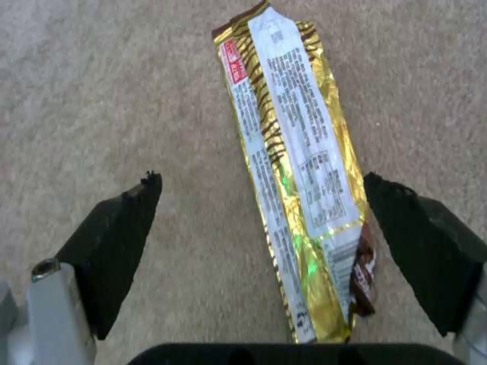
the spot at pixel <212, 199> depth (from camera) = 18 centimetres
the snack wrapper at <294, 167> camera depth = 17 centimetres
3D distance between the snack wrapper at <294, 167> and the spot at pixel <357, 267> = 6 centimetres
